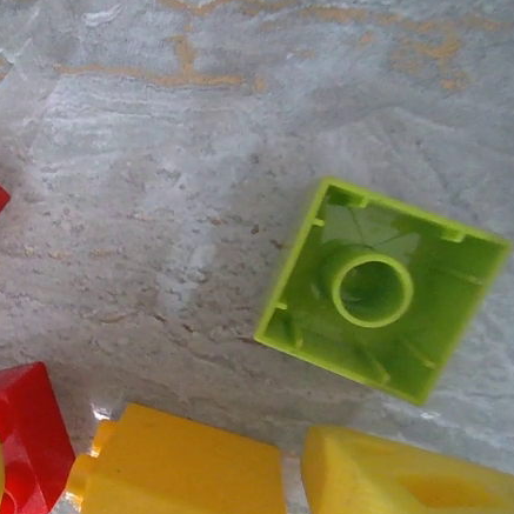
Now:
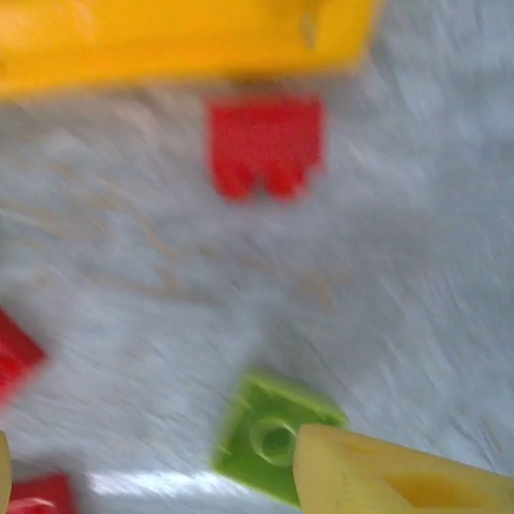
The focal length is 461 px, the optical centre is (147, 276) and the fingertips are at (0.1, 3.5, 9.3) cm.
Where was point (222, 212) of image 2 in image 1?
out of view
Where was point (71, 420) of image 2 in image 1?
[44, 287]
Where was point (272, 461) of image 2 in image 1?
[352, 319]
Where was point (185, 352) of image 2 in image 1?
[213, 172]
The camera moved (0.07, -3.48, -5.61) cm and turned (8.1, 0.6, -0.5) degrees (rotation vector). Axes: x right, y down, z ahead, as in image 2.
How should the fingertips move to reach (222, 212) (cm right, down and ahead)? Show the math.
Match in image 1: out of view, so can't triangulate
Depth by eye ≈ 15.8 cm
Right of the camera = (x - centre x) × depth / focal length = (222 - 147) × 15.8 / 461 = 2.6 cm
Down from the camera = (y - centre y) × depth / focal length = (212 - 276) × 15.8 / 461 = -2.2 cm
From the fingertips = (right, down, depth) - fingertips = (2.6, -2.2, 15.8) - (0.1, 3.5, 9.3) = (2.5, -5.7, 6.5) cm
Between the fingers? no
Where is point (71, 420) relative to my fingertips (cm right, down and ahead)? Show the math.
Match in image 1: (44, 287)
Lens distortion: small
Corrected for the turn = (44, 287) rotated by (-8.1, -0.6, 0.5) degrees = (37, 352)
Shift in y = 352 - 420 = -68 px
Pixels from centre = 352 - 276 = 76 px
Depth = (focal length × move down - pixels from centre × move ahead) / shift = (461 × (-3.48) - 76 × (-5.61)) / (-68) = (-1604.28 - (-426.36)) / (-68) = -1177.92 / (-68) = 17.3 cm
Right of the camera = (x - centre x) × depth / focal length = (71 - 147) × 17.3 / 461 = -2.9 cm
Down from the camera = (y - centre y) × depth / focal length = (420 - 276) × 17.3 / 461 = 5.4 cm
From the fingertips = (right, down, depth) - fingertips = (-2.9, 5.4, 17.3) - (0.1, 3.5, 9.3) = (-3.0, 1.9, 8.0) cm
Between the fingers? no
